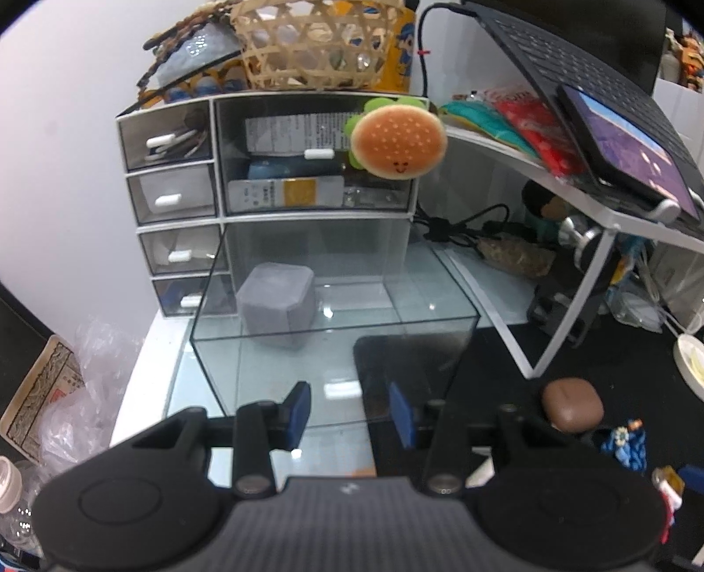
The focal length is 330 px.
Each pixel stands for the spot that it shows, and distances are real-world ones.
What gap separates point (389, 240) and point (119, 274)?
393mm

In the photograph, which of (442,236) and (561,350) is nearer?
(561,350)

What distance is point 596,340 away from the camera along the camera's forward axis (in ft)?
0.889

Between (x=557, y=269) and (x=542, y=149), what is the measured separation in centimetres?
14.3

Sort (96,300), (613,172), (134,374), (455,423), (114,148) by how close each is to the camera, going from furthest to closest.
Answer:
(96,300), (114,148), (134,374), (613,172), (455,423)

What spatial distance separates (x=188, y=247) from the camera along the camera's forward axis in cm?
23.4

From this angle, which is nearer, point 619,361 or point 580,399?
point 580,399

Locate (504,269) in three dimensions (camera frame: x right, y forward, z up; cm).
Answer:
(18.5, 35.7, 4.9)

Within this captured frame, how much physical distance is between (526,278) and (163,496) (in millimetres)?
401

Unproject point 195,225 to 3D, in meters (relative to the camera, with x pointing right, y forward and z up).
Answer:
(-0.116, 0.220, 0.064)

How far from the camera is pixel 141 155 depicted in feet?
0.587

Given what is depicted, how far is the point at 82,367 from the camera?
335mm

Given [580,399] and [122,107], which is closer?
[580,399]

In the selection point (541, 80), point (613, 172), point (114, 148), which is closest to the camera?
point (613, 172)

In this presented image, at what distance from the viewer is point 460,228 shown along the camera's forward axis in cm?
36.8

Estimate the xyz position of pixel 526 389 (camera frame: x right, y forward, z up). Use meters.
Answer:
(0.141, 0.226, -0.063)

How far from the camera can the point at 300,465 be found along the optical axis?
0.181m

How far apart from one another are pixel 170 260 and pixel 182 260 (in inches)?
0.42

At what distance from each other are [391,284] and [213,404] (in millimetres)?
181

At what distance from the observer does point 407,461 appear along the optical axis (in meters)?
0.183

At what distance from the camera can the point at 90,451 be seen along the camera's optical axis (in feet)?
0.946

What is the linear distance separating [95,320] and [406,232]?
1.500ft

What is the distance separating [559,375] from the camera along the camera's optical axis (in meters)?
0.238
